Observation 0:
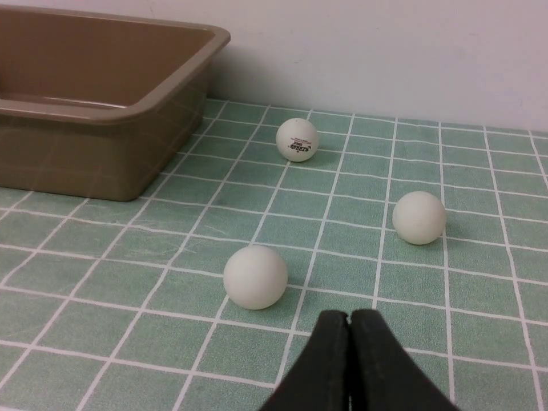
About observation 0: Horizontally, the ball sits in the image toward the right.
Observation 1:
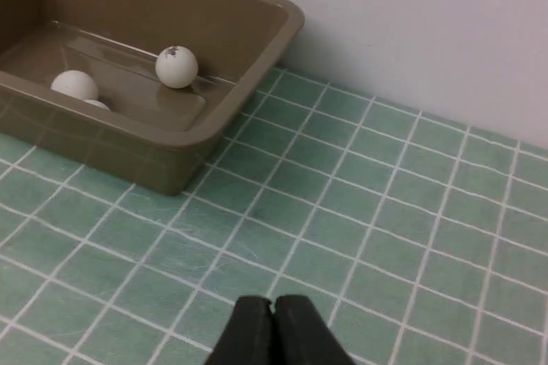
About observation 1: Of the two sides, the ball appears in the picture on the left.
